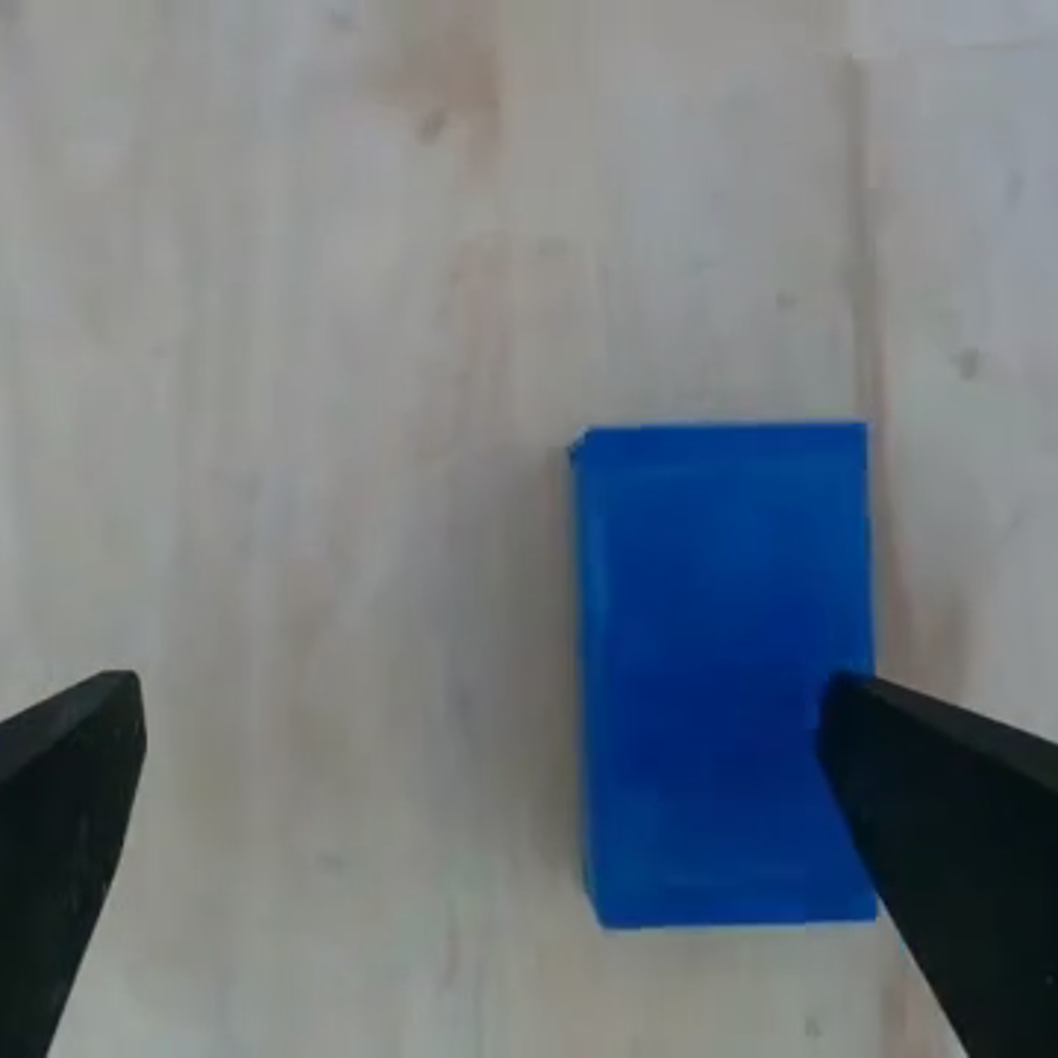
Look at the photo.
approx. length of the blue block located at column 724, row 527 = 2.2 inches
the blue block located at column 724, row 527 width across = 1.2 inches
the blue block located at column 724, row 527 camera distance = 4.1 inches
